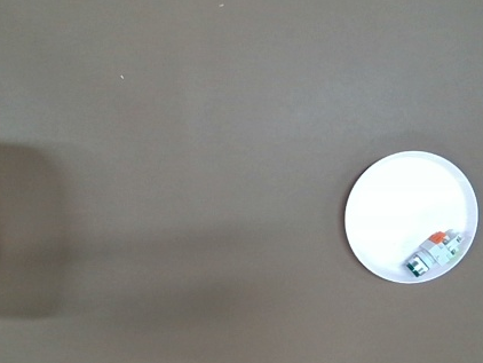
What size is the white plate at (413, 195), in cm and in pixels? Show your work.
Real size ≈ 18.5 cm
Edges: (411, 151), (411, 283)
Apparent size = 283 − 151 = 132 px
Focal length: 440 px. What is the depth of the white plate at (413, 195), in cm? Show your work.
Distance = focal length × real size ÷ apparent size = 440 × 18.5 ÷ 132 = 61.7 cm
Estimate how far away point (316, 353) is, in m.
0.66
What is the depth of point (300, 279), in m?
0.64
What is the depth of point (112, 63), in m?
0.61
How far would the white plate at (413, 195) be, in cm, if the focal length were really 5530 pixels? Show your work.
Distance = focal length × real size ÷ apparent size = 5530 × 18.5 ÷ 132 = 775.0 cm
